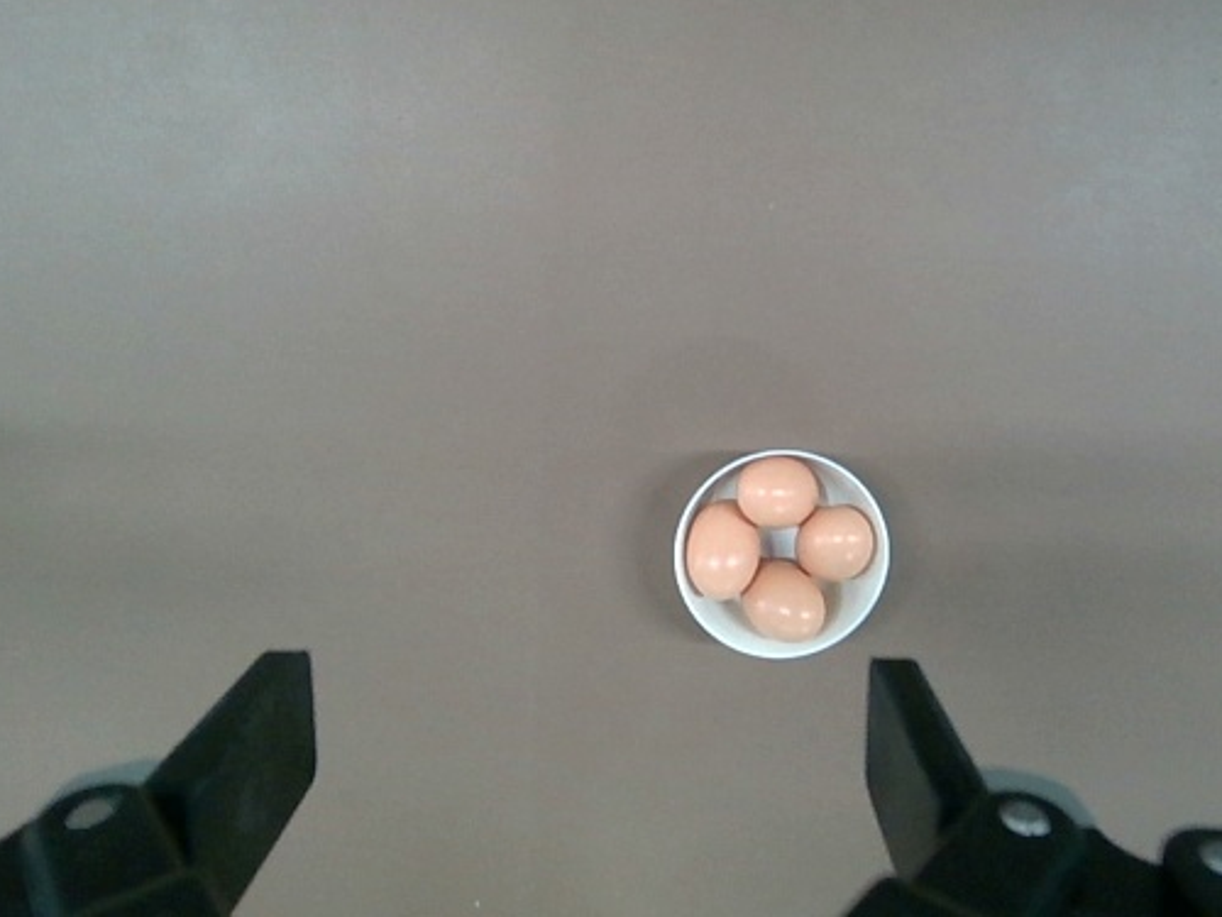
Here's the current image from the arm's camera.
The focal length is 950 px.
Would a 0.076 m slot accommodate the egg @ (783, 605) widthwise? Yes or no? Yes
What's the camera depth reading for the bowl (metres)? Roughly 0.530 m
